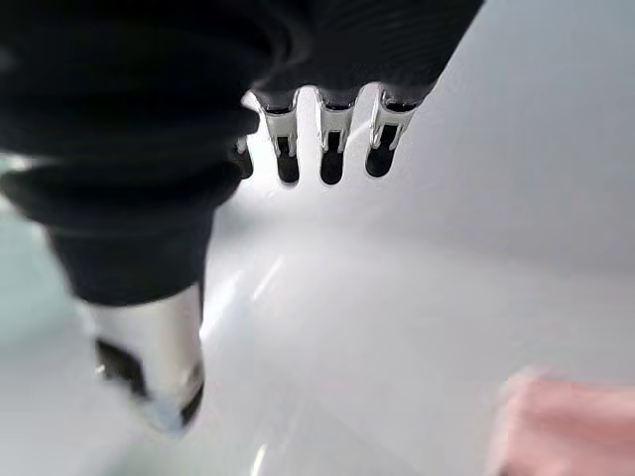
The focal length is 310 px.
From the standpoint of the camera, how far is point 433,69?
0.324 feet

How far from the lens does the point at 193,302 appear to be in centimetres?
8.0

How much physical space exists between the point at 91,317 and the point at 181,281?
1.9 cm

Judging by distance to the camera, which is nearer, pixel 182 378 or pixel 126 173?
pixel 126 173

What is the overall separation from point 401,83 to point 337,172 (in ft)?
0.300

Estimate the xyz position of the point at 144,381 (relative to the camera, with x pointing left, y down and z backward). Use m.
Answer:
(0.042, 0.034, -0.082)

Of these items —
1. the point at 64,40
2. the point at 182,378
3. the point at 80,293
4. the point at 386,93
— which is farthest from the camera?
the point at 386,93

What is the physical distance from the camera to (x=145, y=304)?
68 millimetres

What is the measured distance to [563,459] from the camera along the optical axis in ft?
1.602

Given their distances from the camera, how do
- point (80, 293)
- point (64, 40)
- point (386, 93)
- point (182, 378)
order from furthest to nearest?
point (386, 93) → point (182, 378) → point (80, 293) → point (64, 40)

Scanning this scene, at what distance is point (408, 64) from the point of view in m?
0.094

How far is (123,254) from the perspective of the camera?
0.198ft

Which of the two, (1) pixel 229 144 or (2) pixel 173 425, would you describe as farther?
(2) pixel 173 425

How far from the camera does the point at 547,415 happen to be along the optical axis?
569 millimetres

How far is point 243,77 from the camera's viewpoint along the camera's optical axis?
0.065 m

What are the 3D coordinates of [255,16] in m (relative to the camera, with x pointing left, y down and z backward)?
(0.009, -0.045, -0.060)

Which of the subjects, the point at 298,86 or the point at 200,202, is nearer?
the point at 200,202

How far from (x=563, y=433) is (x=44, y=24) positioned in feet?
2.532

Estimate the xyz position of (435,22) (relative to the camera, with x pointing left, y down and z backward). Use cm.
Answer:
(-3.4, -5.8, -8.0)

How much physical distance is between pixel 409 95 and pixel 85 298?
11.7cm

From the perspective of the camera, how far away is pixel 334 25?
0.250 feet

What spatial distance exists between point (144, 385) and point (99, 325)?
0.025 m
